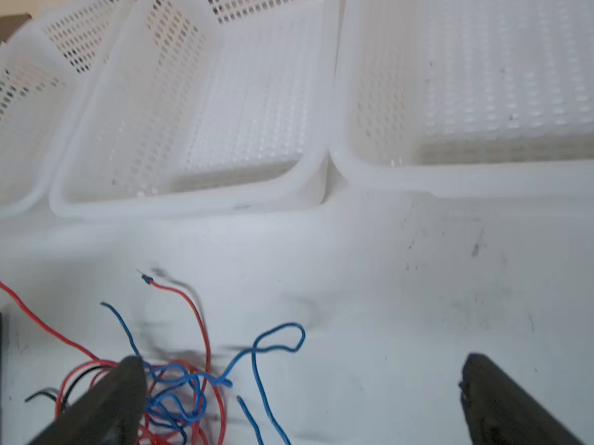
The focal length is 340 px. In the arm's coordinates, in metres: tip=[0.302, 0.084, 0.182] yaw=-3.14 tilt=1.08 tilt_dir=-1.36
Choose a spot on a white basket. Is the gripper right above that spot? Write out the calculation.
White basket: pixel (561, 22)
Where the gripper would land: (393, 397)
Gap right in the image ≈ 0.188 m
Gap up in the image ≈ 0.261 m
Image right, in the arm's axes = (cos(yaw), sin(yaw)) = (cos(-3.14), sin(-3.14)) = (-1.000, -0.002)
Image up, in the arm's axes = (-sin(yaw), cos(yaw)) = (0.002, -1.000)
Move = gap right × image right + gap up × image up = 0.188 × (-1.000, -0.002) + 0.261 × (0.002, -1.000) = (-0.187, -0.261) m
New position = tip + move = (0.302, 0.084) + (-0.187, -0.261) = (0.115, -0.177) m
Length of the move = √((-0.187)² + (-0.261)²) = 0.321 m
Lined up (within 0.02 m)? 0.321 ≥ 0.02, so no
